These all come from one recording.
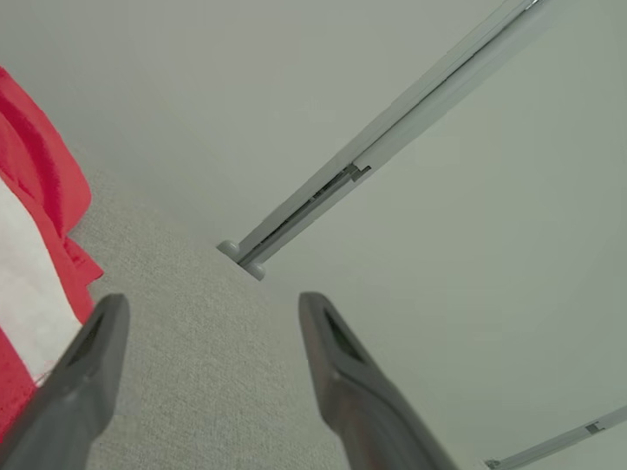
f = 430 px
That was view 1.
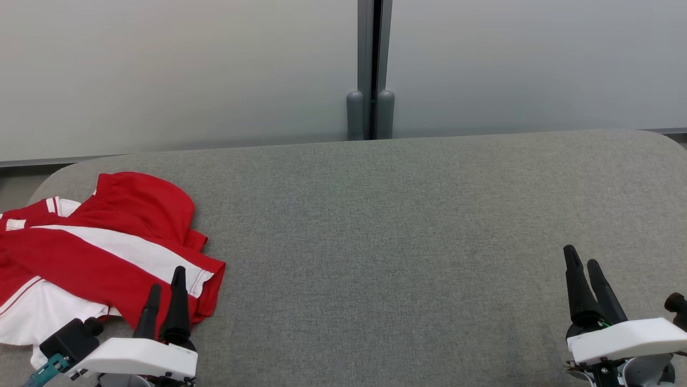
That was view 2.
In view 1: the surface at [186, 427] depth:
0.225 meters
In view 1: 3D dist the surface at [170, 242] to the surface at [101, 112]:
0.402 meters
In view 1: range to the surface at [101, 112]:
0.631 meters
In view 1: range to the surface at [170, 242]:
0.353 meters
